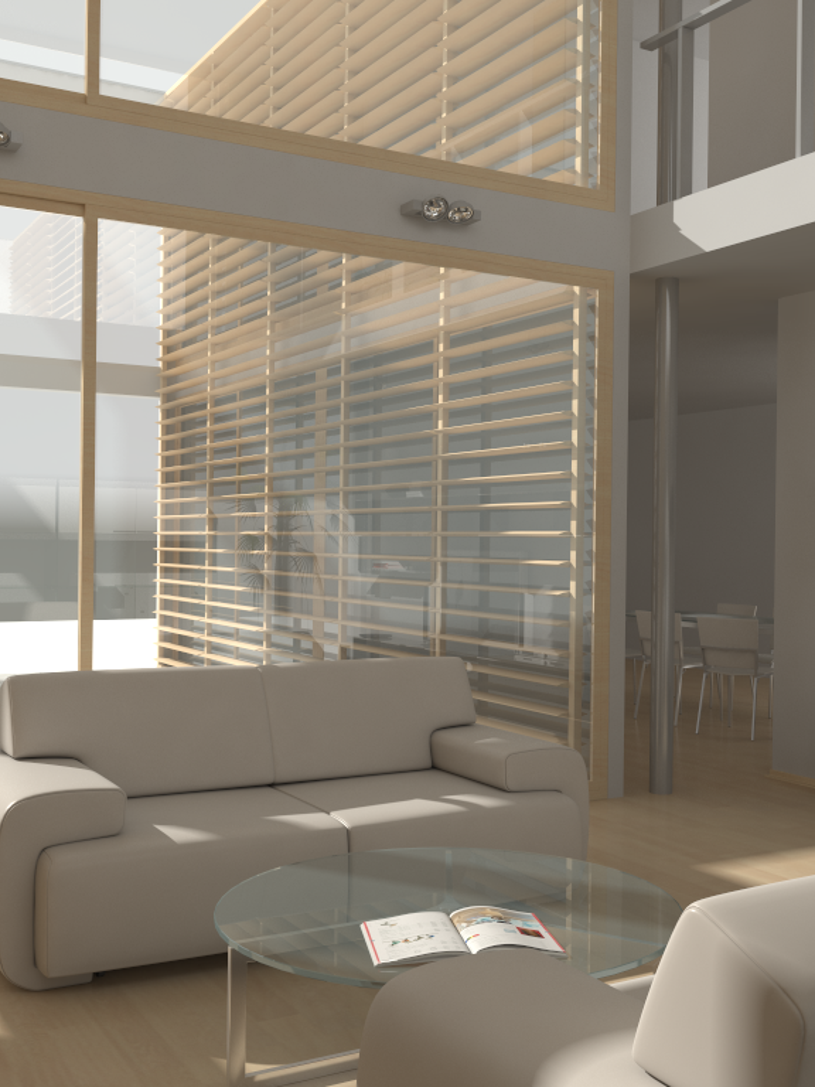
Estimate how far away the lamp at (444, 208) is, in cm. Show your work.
Edges: (400, 206), (479, 214)
Physical size ≈ 37.0 cm
Size in pixels = √((479 − 400)² + (214 − 206)²) = 79 px
Focal length ≈ 1250 px
Distance = focal length × physical size ÷ size in pixels = 1250 × 37.0 ÷ 79 = 585.4 cm
